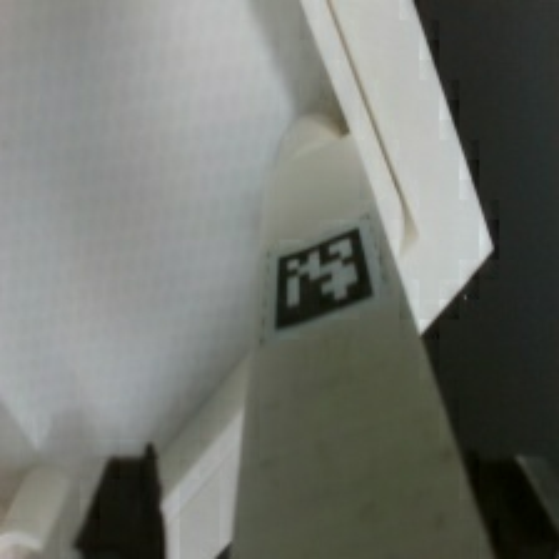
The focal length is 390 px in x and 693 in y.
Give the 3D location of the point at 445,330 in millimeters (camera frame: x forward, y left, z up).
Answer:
(185, -76, -15)

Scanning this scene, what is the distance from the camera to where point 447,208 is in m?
0.14

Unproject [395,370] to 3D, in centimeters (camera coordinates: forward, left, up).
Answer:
(6.2, -1.8, -0.9)

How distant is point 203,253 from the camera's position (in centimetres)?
17.2

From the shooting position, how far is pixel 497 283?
179 mm

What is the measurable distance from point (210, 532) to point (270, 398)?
0.400 feet

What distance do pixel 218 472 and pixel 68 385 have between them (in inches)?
3.08

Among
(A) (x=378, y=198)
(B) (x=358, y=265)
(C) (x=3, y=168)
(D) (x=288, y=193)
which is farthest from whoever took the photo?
(C) (x=3, y=168)

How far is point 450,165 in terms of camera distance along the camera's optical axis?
0.452ft

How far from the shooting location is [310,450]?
5.8cm

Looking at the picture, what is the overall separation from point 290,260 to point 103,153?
10.4cm

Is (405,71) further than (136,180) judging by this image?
No

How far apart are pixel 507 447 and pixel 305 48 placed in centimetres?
15.3

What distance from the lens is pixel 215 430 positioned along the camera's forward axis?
0.553 ft

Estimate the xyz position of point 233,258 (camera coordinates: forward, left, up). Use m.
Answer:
(0.172, 0.022, 0.004)

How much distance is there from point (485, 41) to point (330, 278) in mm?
111

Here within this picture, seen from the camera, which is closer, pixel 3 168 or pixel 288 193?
pixel 288 193

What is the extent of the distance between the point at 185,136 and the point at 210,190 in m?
0.02

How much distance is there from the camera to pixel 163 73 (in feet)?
0.51

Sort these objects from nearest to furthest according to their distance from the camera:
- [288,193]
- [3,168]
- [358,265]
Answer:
[358,265], [288,193], [3,168]

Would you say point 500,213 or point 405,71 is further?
point 500,213

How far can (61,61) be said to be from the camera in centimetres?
15.2

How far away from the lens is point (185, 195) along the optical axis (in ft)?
0.54
